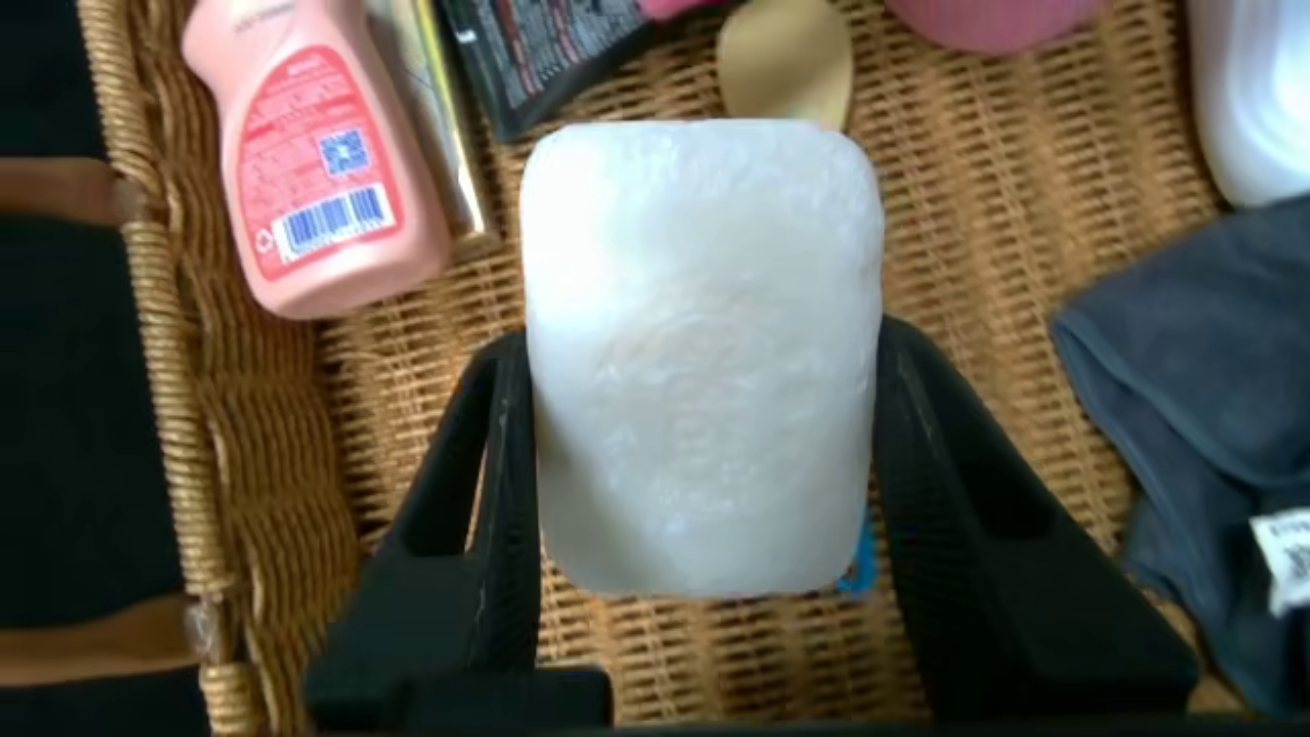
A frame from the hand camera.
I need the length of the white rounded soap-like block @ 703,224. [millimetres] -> 77 mm
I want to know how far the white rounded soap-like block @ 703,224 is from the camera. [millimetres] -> 98 mm
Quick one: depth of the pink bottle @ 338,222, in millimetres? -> 165 mm
